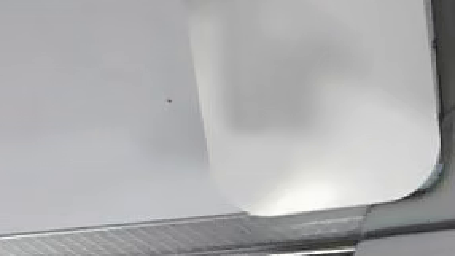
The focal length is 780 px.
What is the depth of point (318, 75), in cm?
20.0
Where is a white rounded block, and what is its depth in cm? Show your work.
Pixel: (309, 43)
Opposite edges: (193, 55), (429, 23)
Size in the image = √((429 − 193)² + (55 − 23)²) = 238 px
Physical size ≈ 6.1 cm
Distance = focal length × physical size / size in the image = 780 × 6.1 / 238 = 20.0 cm
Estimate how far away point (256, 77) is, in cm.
20.3
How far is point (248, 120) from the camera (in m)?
0.205
